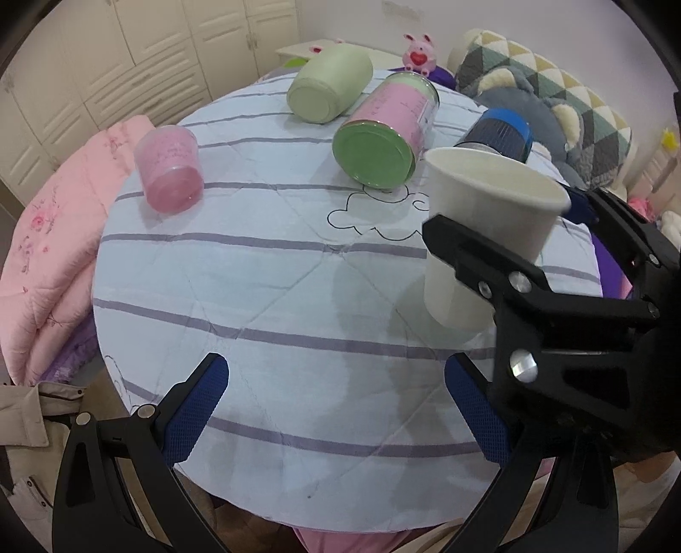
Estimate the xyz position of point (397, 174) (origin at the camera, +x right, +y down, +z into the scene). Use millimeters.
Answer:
(47, -79, 182)

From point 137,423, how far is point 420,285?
0.167 metres

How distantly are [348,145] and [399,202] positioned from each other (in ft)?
0.198

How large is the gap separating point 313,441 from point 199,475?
0.080m

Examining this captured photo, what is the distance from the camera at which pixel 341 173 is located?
21.6 cm

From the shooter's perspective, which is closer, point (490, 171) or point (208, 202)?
point (490, 171)

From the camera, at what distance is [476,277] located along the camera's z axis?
0.077 m

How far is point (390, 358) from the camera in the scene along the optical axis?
145mm

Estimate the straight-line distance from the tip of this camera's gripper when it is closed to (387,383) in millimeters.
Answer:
39

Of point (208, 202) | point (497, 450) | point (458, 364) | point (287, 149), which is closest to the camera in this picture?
point (497, 450)

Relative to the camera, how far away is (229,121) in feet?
0.886

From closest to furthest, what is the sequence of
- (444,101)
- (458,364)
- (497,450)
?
(497,450) < (458,364) < (444,101)

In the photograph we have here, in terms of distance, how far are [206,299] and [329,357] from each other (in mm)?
93

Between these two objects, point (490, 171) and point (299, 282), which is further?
point (299, 282)

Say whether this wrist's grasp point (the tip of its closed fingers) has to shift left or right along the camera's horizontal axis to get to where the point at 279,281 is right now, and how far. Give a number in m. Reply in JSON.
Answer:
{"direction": "left", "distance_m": 0.036}

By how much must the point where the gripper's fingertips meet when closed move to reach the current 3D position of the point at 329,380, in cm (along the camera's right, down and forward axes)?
(-0.3, 2.2, 1.0)

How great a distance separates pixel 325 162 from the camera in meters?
0.223

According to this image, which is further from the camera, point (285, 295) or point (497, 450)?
point (285, 295)

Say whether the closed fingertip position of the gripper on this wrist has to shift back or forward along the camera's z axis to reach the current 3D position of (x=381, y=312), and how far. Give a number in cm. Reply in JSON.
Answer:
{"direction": "forward", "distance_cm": 2.8}

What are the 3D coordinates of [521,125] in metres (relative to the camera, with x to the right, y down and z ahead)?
(0.176, -0.146, 0.168)

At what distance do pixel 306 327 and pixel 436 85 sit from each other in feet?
1.396

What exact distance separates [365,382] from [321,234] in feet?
0.348

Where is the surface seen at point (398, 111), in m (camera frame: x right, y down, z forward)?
(0.047, -0.125, 0.162)

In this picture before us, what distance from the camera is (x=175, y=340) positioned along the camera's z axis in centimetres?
15.3

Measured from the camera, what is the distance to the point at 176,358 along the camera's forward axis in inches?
5.81

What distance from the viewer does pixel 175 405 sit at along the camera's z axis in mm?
69

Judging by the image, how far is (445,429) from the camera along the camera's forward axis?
121mm
